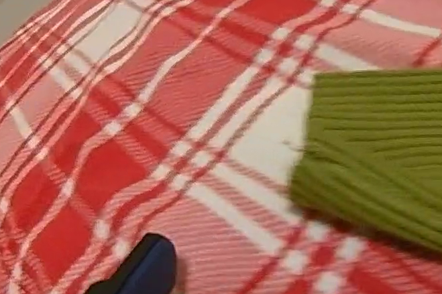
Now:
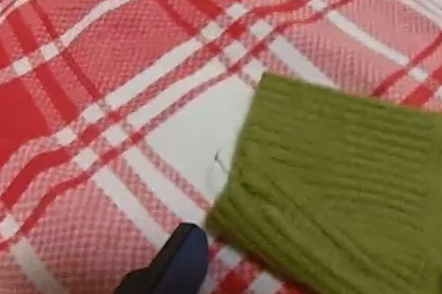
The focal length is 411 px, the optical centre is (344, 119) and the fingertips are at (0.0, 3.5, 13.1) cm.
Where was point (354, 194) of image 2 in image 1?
[413, 150]
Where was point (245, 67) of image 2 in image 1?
[300, 76]
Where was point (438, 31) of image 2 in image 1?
out of view
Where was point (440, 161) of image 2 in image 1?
out of view
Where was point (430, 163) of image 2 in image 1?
out of view
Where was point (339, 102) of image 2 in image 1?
[383, 80]
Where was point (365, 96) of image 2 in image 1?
[407, 69]
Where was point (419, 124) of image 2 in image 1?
out of view
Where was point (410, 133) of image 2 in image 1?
out of view
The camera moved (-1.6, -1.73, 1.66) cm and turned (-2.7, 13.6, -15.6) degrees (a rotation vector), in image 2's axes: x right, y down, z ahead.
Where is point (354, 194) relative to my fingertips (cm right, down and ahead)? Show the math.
Match in image 1: (413, 150)
Lens distortion: small
With the camera's turn undone = (413, 150) rotated by (2.7, -13.6, 15.6) degrees = (308, 135)
Disparity in y = 135 - 194 = -59 px
Pixels from centre = 135 - 119 = 16 px
Depth = (focal length * move down - pixels from centre * move ahead) / disparity = (411 * (-1.73) - 16 * 1.66) / (-59) = (-711.03 - 26.56) / (-59) = -737.59 / (-59) = 12.5 cm
Right of the camera = (x - centre x) * depth / focal length = (354 - 344) * 12.5 / 411 = 0.3 cm
Down from the camera = (y - centre y) * depth / focal length = (194 - 119) * 12.5 / 411 = 2.3 cm
Offset = (right, down, depth) - fingertips = (0.3, 2.3, 12.5) - (0.0, 3.5, 13.1) = (0.3, -1.2, -0.6) cm
Would the fingertips close on that exact spot? maybe
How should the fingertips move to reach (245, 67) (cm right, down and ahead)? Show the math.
Match in image 1: (300, 76)
Lens distortion: small
With the camera's turn undone = (300, 76) rotated by (2.7, -13.6, 15.6) degrees = (214, 29)
Disparity in y = 29 - 67 = -38 px
Pixels from centre = 29 - 119 = -90 px
Depth = (focal length * move down - pixels from centre * move ahead) / disparity = (411 * (-1.73) - (-90) * 1.66) / (-38) = (-711.03 - (-149.4)) / (-38) = -561.63 / (-38) = 14.8 cm
Right of the camera = (x - centre x) * depth / focal length = (245 - 344) * 14.8 / 411 = -3.6 cm
Down from the camera = (y - centre y) * depth / focal length = (67 - 119) * 14.8 / 411 = -1.9 cm
Offset = (right, down, depth) - fingertips = (-3.6, -1.9, 14.8) - (0.0, 3.5, 13.1) = (-3.6, -5.4, 1.7) cm
Would the fingertips close on that exact spot? no
